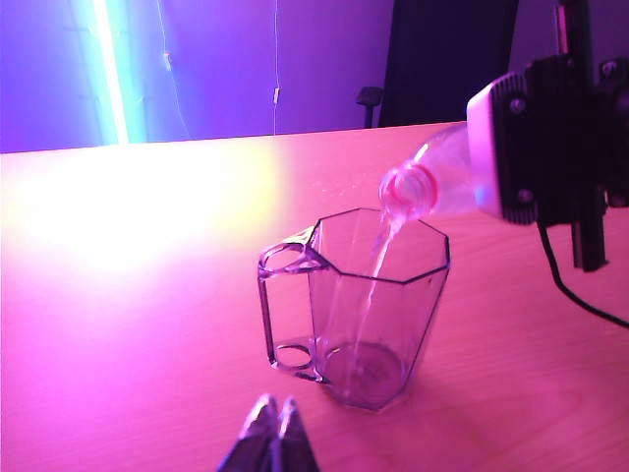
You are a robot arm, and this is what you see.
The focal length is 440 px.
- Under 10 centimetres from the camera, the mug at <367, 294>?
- nope
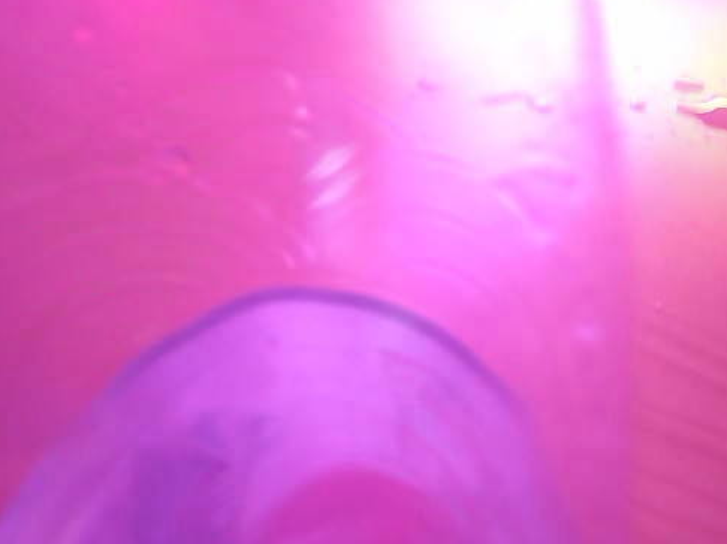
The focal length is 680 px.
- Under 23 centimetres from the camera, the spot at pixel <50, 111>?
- nope
